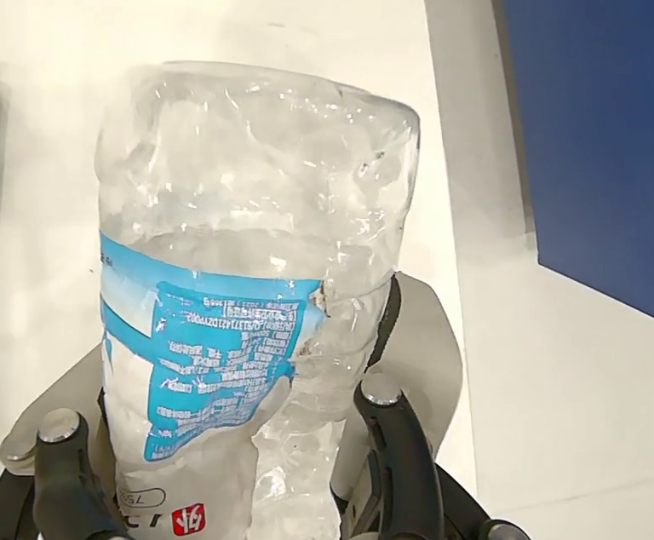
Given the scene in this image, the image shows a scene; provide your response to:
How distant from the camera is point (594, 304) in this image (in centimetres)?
86.1

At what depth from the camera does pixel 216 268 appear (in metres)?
0.07

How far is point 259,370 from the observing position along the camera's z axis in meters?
0.08

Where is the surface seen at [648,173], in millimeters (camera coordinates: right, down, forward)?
(341, -102, 471)

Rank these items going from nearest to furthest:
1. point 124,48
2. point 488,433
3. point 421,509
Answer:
1. point 421,509
2. point 124,48
3. point 488,433

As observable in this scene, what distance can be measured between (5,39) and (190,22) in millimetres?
54

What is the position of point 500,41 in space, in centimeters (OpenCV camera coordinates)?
(29.0, -39.0, 74.9)

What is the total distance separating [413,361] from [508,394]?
2.980 feet

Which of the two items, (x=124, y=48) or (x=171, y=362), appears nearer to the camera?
(x=171, y=362)

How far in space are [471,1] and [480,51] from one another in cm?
8.1

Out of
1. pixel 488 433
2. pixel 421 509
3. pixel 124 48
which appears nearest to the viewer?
pixel 421 509

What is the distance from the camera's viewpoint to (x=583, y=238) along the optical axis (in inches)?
25.25

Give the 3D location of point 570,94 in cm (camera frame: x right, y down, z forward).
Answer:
(31.8, -23.1, 58.4)

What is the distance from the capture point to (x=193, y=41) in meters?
0.11

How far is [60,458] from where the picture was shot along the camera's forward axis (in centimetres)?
6.9

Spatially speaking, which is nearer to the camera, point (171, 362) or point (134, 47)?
point (171, 362)

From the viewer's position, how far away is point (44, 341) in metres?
0.13

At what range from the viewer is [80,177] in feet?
0.39

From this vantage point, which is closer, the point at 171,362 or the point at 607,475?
the point at 171,362

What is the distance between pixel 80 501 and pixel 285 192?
6.5 cm

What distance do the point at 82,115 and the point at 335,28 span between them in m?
0.08

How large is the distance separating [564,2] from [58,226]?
0.64 m

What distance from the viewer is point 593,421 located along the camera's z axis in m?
0.93
